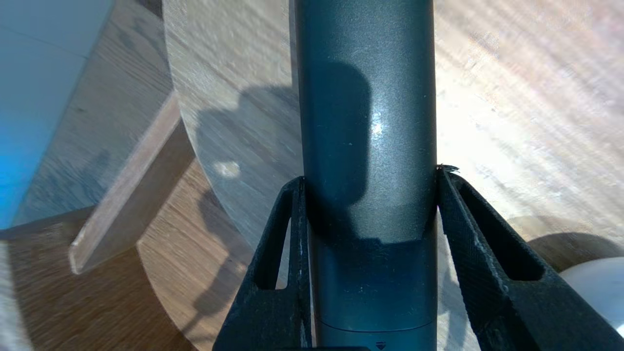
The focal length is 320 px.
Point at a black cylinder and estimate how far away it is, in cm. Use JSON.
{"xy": [364, 38], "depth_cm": 9.9}
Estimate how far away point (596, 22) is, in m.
0.123
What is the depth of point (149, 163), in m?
0.202
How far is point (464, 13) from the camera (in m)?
0.128
